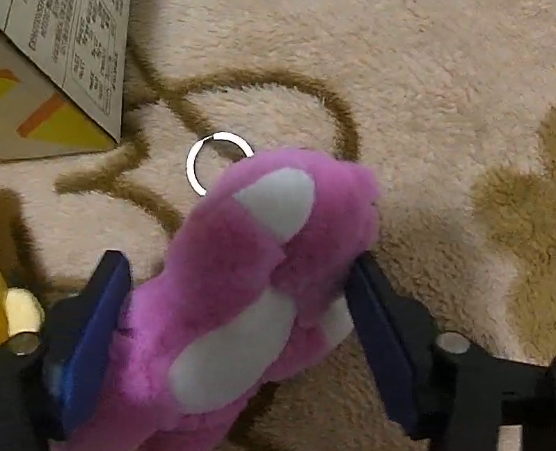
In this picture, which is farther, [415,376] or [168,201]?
[168,201]

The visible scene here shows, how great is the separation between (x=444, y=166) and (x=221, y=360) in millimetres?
104

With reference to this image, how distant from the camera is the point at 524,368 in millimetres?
76

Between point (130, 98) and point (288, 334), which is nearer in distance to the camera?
point (288, 334)

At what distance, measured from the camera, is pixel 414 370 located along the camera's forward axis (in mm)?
77

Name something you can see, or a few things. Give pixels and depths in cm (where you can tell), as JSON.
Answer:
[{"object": "pink plush bear", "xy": [247, 313], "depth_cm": 10.2}, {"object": "brown flowered carpet", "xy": [518, 36], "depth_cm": 15.2}, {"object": "key ring", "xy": [219, 162]}]

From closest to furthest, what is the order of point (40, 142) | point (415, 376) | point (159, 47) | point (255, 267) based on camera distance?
point (415, 376) → point (255, 267) → point (40, 142) → point (159, 47)

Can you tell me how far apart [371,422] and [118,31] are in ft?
0.580

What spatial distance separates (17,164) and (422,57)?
0.573 ft

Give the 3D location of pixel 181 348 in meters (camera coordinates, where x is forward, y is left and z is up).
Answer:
(0.096, 0.022, -0.029)

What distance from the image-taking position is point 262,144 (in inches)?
6.02

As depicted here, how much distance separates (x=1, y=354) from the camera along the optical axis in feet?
0.223

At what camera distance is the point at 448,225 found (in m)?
0.148

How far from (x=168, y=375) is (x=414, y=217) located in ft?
0.323

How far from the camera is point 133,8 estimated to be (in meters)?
0.166

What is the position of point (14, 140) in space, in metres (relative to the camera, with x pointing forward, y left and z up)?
(0.136, 0.097, 0.029)

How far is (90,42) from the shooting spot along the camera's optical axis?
0.410 feet

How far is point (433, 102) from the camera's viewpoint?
15.2 centimetres
